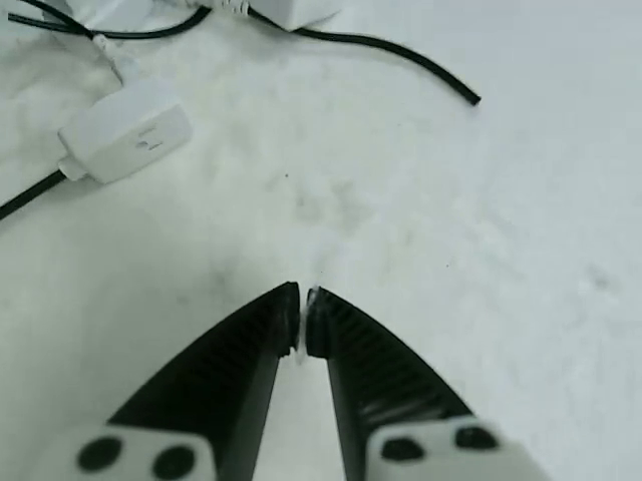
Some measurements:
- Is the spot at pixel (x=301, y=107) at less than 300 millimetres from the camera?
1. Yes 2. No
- 1
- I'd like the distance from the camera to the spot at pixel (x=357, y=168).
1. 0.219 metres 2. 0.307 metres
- 1
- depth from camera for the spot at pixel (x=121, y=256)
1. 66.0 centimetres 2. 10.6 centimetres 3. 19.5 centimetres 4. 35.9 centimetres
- 3
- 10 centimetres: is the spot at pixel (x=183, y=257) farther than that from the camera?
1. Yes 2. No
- 1
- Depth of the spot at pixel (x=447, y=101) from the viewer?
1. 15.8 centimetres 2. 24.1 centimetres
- 2
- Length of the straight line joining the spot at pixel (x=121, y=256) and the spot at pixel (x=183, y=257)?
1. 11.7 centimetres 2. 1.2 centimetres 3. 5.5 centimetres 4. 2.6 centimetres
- 4
